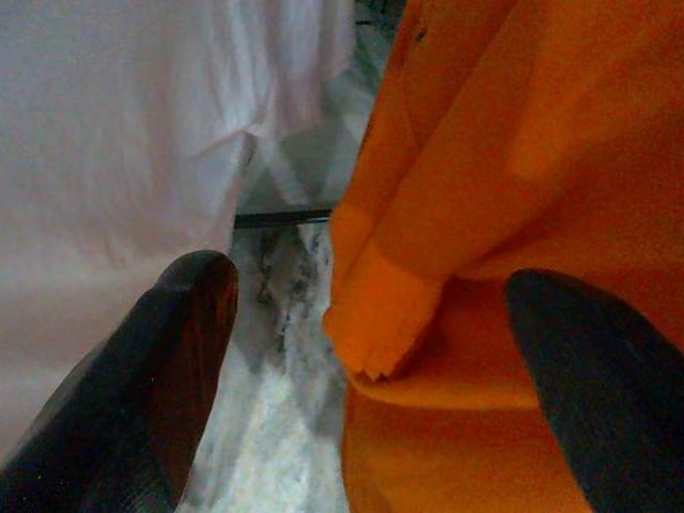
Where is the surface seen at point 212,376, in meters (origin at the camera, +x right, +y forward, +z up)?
(-0.025, 0.083, -0.023)

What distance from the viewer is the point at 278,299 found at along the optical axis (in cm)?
72.3

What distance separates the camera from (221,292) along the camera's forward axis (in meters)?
0.089

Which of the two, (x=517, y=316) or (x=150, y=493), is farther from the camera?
(x=517, y=316)

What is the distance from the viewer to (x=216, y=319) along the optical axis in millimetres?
86

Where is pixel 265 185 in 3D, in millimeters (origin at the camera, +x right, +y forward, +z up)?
(-149, 825, 137)

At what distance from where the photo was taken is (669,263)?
9.3 centimetres

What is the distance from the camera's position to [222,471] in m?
0.599

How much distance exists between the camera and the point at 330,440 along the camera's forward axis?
635 mm

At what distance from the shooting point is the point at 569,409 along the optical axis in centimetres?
7.6

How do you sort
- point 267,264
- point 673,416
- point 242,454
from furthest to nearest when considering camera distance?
1. point 267,264
2. point 242,454
3. point 673,416

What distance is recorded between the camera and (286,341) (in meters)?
0.692

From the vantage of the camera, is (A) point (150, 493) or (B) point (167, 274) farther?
(B) point (167, 274)

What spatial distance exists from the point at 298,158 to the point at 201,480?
581 mm

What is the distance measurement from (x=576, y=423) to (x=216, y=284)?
0.234 feet

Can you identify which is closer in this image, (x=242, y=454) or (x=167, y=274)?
(x=167, y=274)

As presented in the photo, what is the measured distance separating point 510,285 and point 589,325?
0.028 m

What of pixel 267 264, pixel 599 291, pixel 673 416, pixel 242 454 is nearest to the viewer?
pixel 673 416

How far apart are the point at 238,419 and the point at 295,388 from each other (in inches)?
3.67

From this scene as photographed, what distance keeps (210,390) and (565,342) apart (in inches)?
2.63

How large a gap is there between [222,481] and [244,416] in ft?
0.292

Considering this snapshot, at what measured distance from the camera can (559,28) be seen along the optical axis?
95 millimetres

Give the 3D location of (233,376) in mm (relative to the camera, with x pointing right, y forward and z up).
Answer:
(-168, 656, -184)
